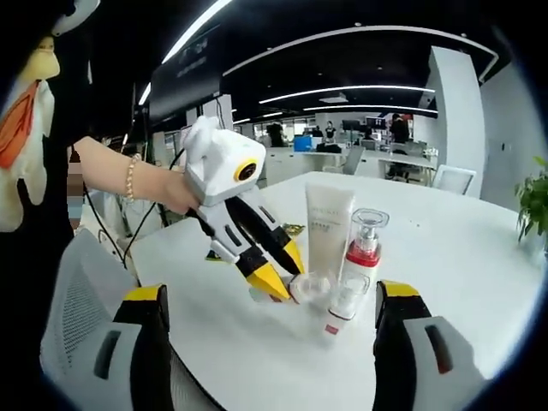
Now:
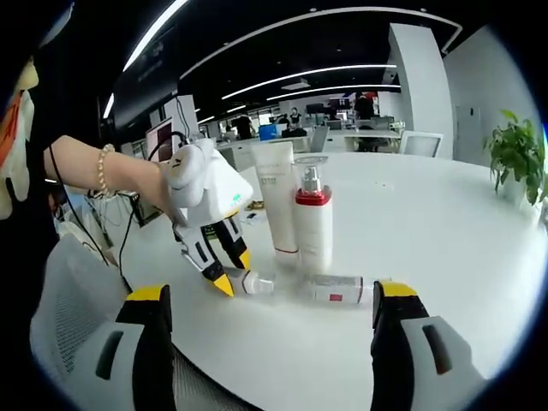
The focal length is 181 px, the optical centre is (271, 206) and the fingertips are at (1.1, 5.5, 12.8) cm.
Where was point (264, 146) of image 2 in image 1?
[318, 184]
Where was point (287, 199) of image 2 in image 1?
[337, 250]
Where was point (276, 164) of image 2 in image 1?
[332, 211]
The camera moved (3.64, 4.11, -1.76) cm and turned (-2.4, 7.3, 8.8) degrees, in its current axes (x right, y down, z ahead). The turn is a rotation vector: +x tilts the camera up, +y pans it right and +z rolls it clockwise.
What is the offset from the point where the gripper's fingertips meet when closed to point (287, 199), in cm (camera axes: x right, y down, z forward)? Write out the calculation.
Same point in image 1: (337, 250)
Lens distortion: too large to triangulate
Estimated depth ≈ 22.8 cm
Right of the camera = (x - centre x) * depth / focal length = (287 - 271) * 22.8 / 181 = 2.0 cm
Down from the camera = (y - centre y) * depth / focal length = (199 - 206) * 22.8 / 181 = -0.9 cm
From the fingertips = (right, down, depth) - fingertips = (2.0, -0.9, 22.8) - (1.1, 5.5, 12.8) = (0.9, -6.4, 10.0) cm
Between the fingers? no
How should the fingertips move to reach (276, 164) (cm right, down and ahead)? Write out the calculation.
Same point in image 1: (332, 211)
Lens distortion: small
Corrected for the turn = (332, 211) rotated by (2.4, -7.3, -8.8) degrees = (307, 196)
Shift in y = 196 - 164 = 32 px
Pixels from centre = 196 - 206 = -10 px
Depth = (focal length * move down - pixels from centre * move ahead) / shift = (181 * 4.11 - (-10) * (-1.76)) / 32 = (743.91 - 17.6) / 32 = 726.31 / 32 = 22.7 cm
Right of the camera = (x - centre x) * depth / focal length = (276 - 271) * 22.7 / 181 = 0.6 cm
Down from the camera = (y - centre y) * depth / focal length = (164 - 206) * 22.7 / 181 = -5.3 cm
From the fingertips = (right, down, depth) - fingertips = (0.6, -5.3, 22.7) - (1.1, 5.5, 12.8) = (-0.5, -10.8, 9.9) cm
Between the fingers? no
